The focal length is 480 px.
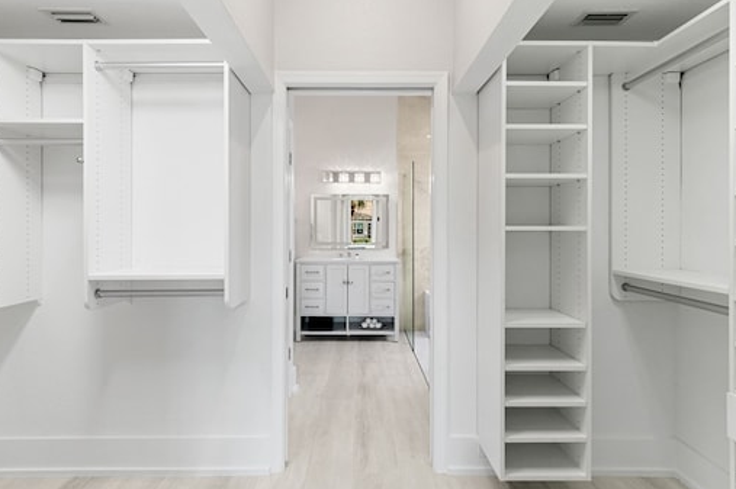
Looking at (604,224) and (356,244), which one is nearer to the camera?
(604,224)

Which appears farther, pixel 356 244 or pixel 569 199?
pixel 356 244

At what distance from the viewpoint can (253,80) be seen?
7.47 ft

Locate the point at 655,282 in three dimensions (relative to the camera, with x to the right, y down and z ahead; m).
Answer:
(1.44, 0.19, 2.41)

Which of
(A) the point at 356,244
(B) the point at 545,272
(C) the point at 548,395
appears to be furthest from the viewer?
(A) the point at 356,244

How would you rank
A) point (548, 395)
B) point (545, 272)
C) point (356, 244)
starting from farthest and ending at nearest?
point (356, 244) → point (545, 272) → point (548, 395)

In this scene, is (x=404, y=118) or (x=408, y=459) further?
(x=404, y=118)

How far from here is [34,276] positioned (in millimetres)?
2501

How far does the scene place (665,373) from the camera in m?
2.67

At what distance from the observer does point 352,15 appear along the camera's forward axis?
249cm

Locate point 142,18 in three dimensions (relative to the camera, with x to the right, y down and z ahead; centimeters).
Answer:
(-116, -117, 242)

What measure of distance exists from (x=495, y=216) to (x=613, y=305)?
100 cm

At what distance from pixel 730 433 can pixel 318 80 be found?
89.9 inches

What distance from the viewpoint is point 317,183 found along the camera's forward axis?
19.4 feet

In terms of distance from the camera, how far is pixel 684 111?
2.56 m

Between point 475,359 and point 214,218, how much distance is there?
159 cm

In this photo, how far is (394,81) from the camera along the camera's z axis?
250 cm

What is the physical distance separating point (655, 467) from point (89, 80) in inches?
137

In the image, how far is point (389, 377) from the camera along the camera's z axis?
4.25m

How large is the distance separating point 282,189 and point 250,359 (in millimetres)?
927

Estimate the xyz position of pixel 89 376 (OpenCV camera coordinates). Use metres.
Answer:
(-1.51, 0.71, 2.59)

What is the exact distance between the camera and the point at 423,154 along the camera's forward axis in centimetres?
601

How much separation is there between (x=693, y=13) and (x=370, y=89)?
1686mm
